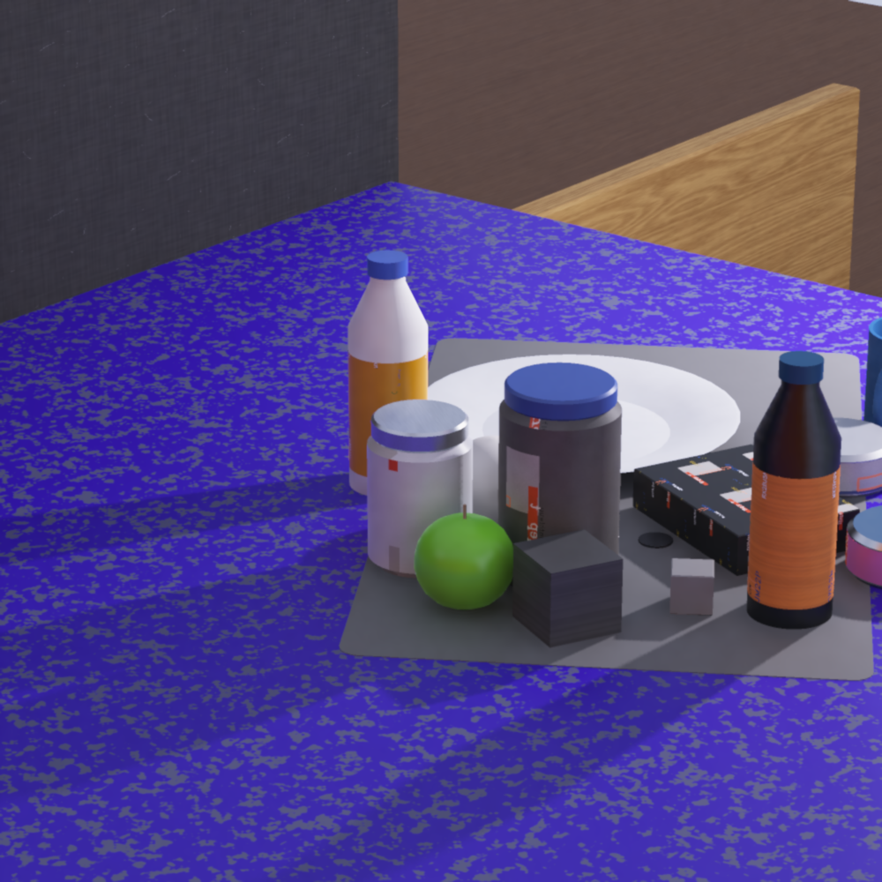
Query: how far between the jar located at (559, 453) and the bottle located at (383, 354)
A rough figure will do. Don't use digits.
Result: Twenty-two centimetres.
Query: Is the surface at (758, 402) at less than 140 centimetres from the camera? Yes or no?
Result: No.
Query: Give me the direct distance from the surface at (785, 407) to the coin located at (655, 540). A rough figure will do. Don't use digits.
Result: Twenty-one centimetres.
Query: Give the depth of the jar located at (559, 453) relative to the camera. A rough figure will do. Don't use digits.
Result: Two hundred eight centimetres.
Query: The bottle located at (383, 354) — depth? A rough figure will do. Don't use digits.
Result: Two hundred twenty-five centimetres.
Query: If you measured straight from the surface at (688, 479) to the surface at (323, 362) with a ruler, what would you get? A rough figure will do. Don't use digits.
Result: Forty-three centimetres.
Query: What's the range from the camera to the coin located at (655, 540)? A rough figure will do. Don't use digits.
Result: Two hundred twenty-two centimetres.
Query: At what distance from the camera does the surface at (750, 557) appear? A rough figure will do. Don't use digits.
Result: Two hundred nine centimetres.
